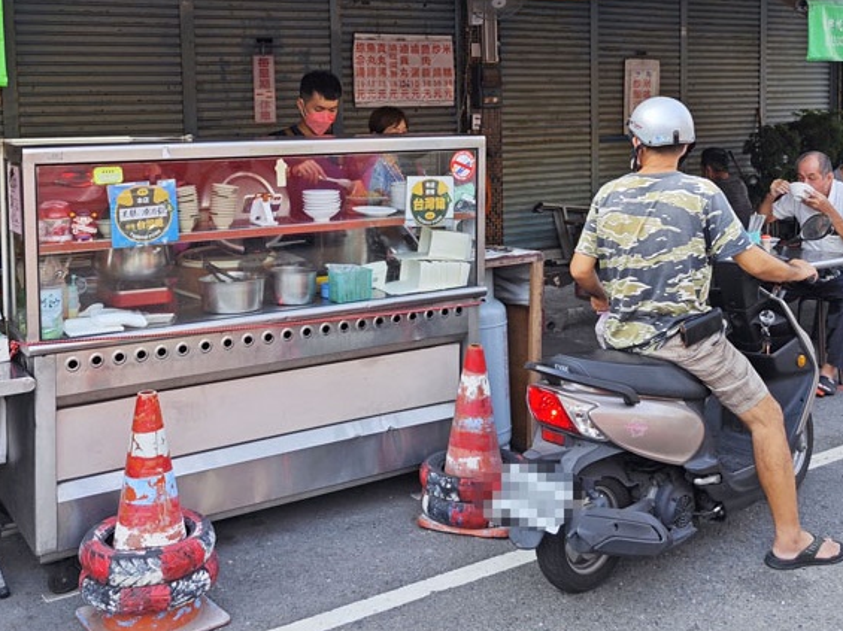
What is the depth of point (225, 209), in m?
4.461
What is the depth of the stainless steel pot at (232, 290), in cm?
447.7
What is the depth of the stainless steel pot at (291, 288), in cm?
467.2
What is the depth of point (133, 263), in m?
4.293
